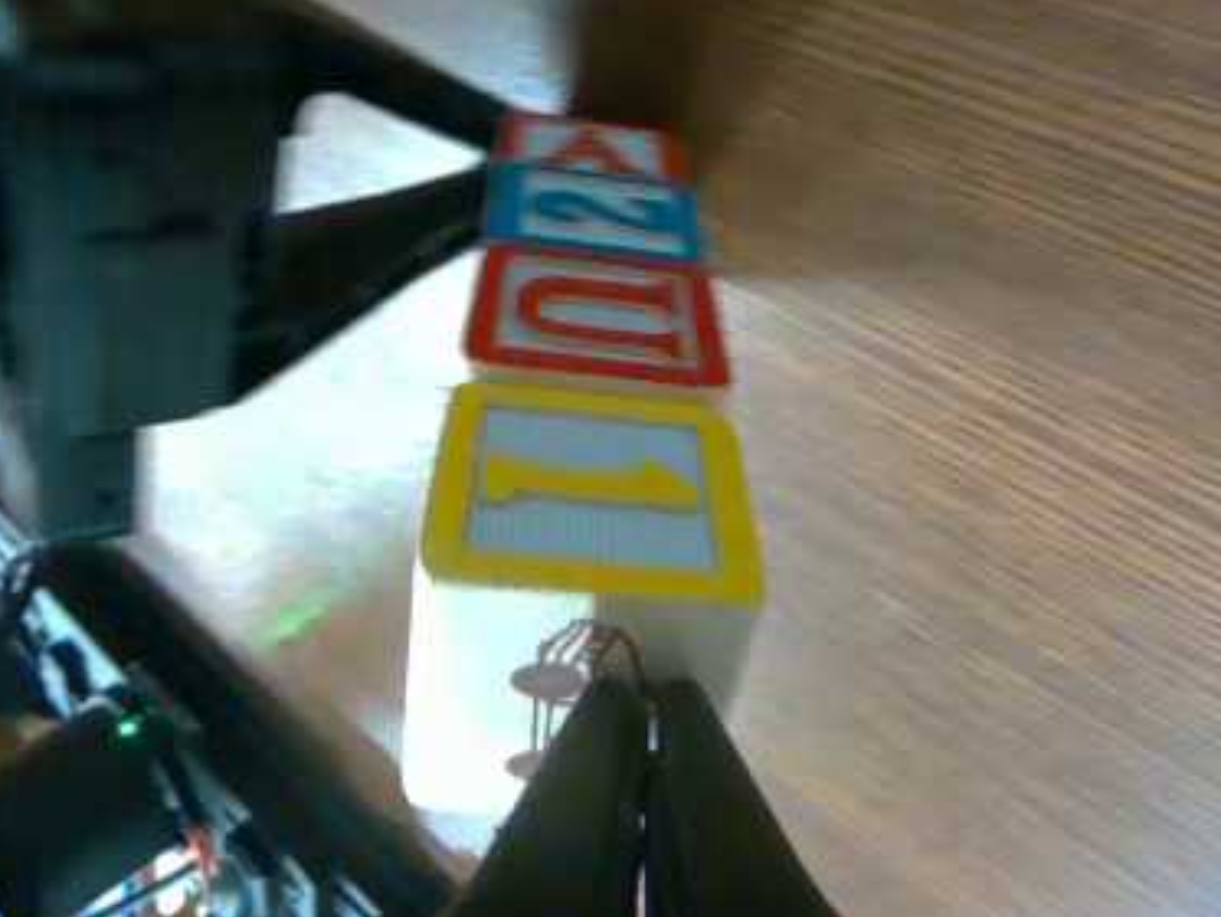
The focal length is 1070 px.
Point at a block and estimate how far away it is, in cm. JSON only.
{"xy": [574, 211], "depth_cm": 15.9}
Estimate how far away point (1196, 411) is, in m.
0.15
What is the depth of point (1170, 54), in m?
0.14
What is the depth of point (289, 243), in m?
0.18
